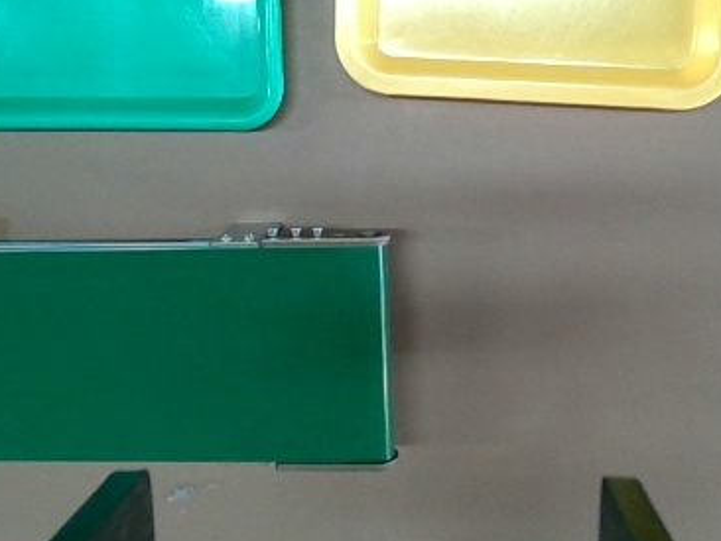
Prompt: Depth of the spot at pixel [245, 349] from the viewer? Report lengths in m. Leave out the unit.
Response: 0.514

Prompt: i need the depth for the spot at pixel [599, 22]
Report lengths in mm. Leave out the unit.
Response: 492

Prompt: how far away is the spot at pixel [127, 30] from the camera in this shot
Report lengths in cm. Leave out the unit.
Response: 53.9

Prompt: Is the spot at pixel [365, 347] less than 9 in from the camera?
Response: Nope

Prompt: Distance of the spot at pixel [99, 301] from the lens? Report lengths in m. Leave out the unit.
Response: 0.518

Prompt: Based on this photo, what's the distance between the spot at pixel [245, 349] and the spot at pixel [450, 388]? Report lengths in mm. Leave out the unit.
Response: 161

